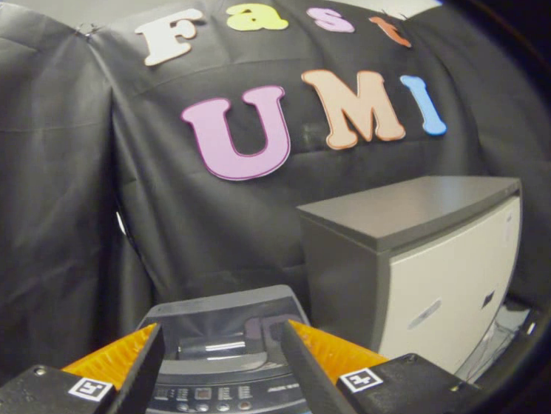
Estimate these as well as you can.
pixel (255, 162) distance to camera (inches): 27
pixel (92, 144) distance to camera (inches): 19
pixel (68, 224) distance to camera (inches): 15
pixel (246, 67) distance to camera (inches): 25
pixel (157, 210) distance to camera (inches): 25
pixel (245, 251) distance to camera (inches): 28
